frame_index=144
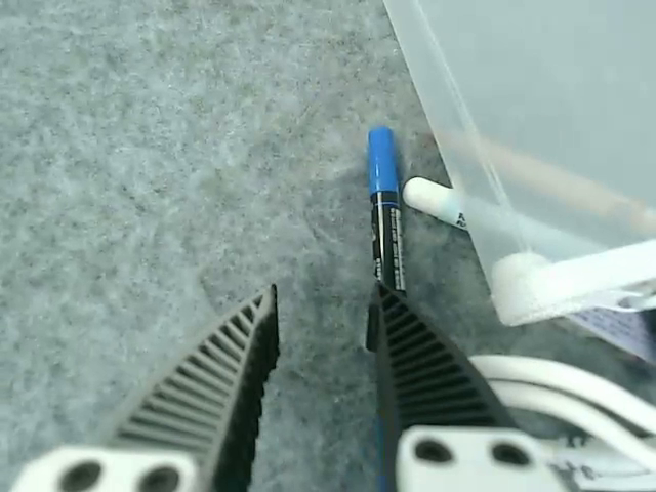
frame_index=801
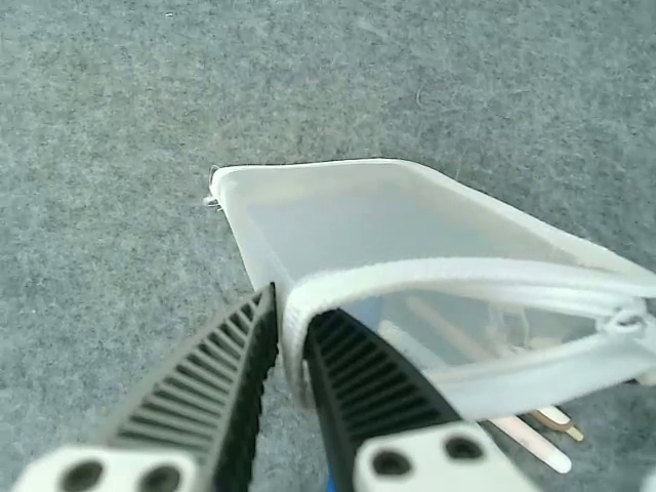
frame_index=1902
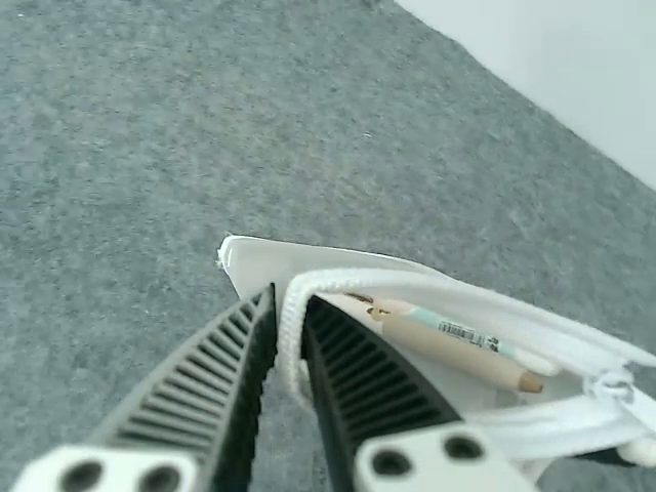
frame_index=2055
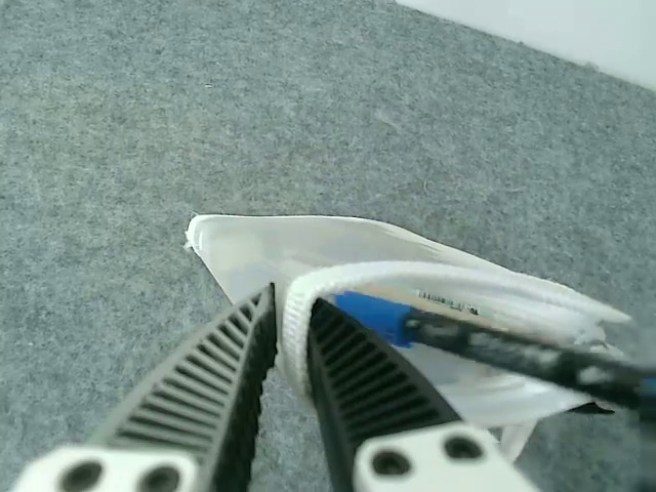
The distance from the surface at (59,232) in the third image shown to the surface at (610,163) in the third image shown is 0.43 m.
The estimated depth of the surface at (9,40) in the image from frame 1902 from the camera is 0.31 m.
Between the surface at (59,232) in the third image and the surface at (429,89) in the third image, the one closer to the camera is the surface at (59,232) in the third image.
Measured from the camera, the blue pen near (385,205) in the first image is 0.17 m away.
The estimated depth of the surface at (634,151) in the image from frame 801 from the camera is 0.31 m.
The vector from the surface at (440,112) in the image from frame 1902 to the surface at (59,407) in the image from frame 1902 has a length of 0.34 m.
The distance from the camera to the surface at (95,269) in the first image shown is 0.17 m.
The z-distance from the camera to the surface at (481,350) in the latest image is 0.13 m.
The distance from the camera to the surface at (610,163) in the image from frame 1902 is 0.40 m.
